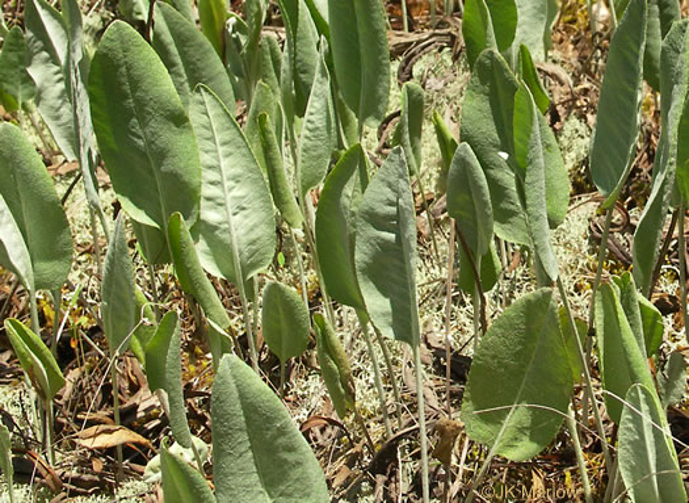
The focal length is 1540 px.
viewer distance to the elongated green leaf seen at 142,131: 658 millimetres
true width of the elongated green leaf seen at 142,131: 39 millimetres
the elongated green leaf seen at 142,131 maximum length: 90 millimetres
